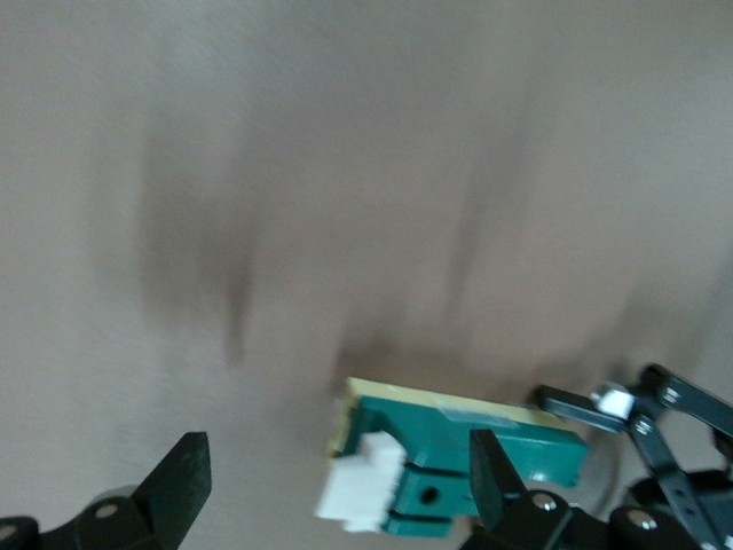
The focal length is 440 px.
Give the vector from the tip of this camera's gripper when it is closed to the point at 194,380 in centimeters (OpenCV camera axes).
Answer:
(-6.2, -1.7, 1.9)

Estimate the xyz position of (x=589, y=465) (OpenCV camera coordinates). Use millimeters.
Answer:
(129, 111, 258)

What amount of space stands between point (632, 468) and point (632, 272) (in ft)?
0.424

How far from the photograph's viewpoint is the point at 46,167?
150 millimetres

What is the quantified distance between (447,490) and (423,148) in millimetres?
138

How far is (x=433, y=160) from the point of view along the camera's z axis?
0.604ft

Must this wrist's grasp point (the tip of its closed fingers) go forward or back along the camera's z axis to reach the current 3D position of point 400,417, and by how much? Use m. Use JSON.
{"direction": "forward", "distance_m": 0.020}

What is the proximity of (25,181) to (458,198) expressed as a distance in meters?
0.161

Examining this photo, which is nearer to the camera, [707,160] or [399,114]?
[399,114]

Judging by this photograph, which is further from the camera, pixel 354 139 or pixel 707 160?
pixel 707 160

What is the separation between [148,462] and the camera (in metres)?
0.187

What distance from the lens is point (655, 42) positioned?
0.195 metres

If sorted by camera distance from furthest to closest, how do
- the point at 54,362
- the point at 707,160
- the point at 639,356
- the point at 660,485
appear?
the point at 639,356 → the point at 707,160 → the point at 660,485 → the point at 54,362

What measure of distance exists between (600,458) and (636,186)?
0.519ft

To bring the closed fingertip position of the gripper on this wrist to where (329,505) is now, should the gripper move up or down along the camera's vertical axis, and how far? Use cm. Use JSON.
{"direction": "down", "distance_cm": 2.2}

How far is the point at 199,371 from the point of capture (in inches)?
7.19

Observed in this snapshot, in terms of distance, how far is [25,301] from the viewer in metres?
0.159

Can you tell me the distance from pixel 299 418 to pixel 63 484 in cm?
9.8

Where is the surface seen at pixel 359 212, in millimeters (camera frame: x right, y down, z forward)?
(-4, -26, 182)

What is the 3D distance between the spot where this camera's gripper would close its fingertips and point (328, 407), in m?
0.040

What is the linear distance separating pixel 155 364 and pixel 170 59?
11.5 cm

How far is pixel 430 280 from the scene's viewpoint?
0.198 meters

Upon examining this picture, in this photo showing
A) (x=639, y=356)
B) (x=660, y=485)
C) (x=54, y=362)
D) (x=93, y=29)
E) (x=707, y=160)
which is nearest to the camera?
(x=93, y=29)

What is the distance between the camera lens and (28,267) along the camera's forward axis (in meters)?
0.156

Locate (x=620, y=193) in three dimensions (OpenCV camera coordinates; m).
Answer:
(0.121, -0.040, 0.212)

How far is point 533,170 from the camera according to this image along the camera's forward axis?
0.646ft

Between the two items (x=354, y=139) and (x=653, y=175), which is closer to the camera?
(x=354, y=139)
